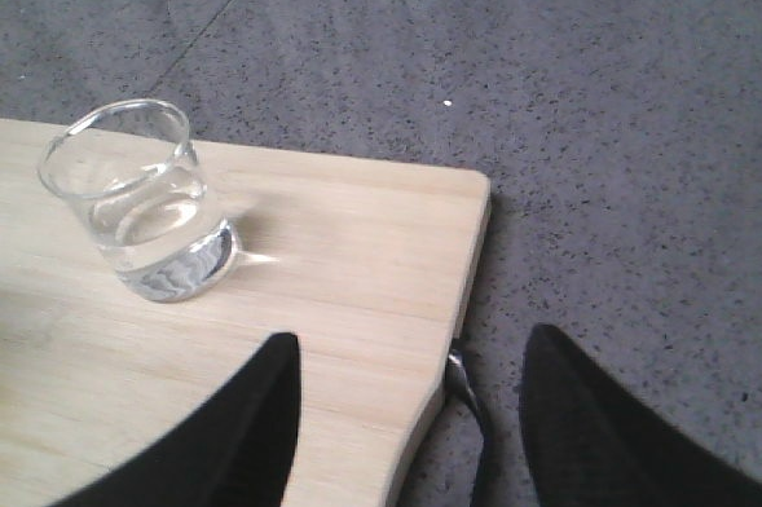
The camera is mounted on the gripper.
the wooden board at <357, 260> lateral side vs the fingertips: Left
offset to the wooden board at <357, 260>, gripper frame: Left by 0.022 m, down by 0.034 m and forward by 0.118 m
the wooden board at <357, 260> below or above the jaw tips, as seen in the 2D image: Above
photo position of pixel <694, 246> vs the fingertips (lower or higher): Higher
